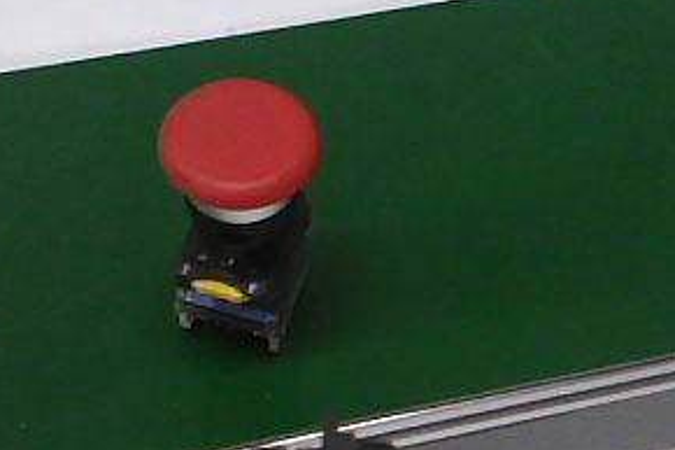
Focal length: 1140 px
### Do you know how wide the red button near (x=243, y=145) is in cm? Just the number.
3.7

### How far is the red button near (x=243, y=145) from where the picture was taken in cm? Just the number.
25.9

